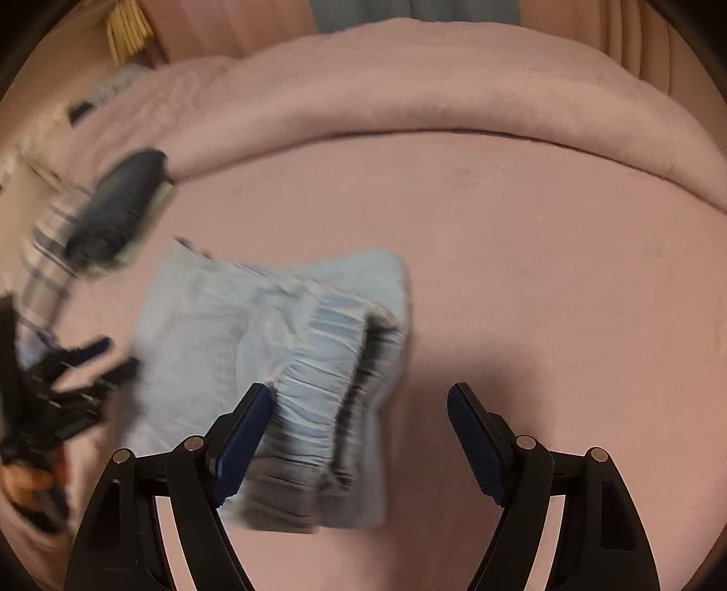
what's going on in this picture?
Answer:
a folded light blue denim garment lies on pink bedding in front of an open black gripper, with another gripper and a dark rolled-up bundle off to the left.
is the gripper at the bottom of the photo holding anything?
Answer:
it doesn't look like it's holding anything, its two fingers are spread open.
For this image, determine the depth of the spot at (385,262).
Answer:
7.5 in
Tell me the distance between the spot at (434,387) and the spot at (569,427).
Answer:
3.4 in
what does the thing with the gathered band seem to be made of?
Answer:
light blue denim fabric
